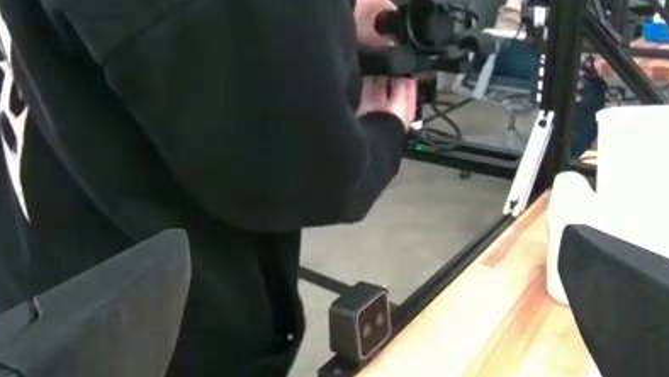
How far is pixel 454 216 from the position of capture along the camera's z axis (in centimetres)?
243.9

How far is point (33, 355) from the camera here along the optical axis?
6.2cm

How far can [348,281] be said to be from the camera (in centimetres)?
198.3

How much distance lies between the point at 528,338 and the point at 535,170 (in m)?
0.288

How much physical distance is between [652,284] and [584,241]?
23mm

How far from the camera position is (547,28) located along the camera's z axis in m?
0.683

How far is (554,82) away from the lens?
2.269 ft

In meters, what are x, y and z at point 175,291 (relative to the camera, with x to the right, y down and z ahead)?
(-0.028, 0.018, 0.099)

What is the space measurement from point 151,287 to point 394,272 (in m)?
1.969

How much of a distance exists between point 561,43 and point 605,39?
0.162 feet

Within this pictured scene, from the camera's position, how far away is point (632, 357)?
0.301 ft

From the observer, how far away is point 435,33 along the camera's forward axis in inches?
18.74

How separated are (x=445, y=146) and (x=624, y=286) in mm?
783

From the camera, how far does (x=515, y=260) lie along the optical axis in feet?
1.898

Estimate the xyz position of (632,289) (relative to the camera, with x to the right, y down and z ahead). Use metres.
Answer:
(0.049, 0.017, 0.091)

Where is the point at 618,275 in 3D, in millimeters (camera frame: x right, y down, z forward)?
(49, 15, 95)

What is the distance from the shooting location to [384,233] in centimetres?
231.0
